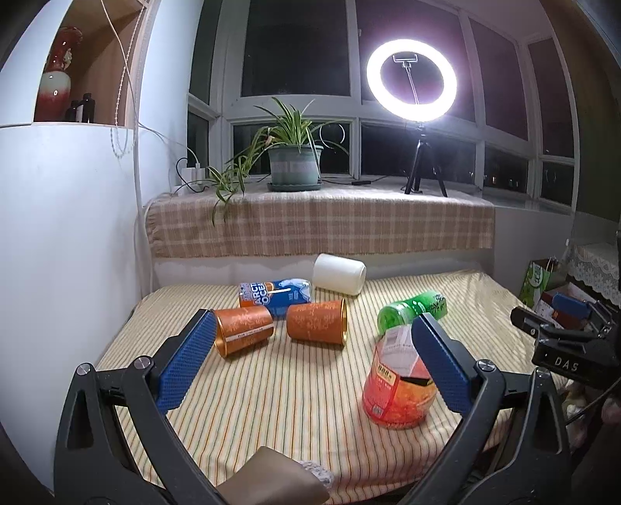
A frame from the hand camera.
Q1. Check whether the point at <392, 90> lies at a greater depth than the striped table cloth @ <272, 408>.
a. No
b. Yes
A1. b

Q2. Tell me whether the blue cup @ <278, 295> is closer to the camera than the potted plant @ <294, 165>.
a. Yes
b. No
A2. a

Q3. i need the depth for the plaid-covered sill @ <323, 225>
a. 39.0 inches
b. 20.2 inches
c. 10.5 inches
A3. b

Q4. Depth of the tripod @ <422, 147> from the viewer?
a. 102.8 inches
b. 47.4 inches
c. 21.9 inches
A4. c

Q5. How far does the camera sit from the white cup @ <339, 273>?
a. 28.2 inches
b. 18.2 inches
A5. b

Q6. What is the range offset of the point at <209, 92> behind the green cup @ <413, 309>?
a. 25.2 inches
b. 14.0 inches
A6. a

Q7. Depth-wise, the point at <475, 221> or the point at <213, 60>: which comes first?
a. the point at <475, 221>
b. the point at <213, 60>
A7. a

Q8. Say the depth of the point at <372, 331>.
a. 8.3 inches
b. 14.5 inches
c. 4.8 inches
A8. b

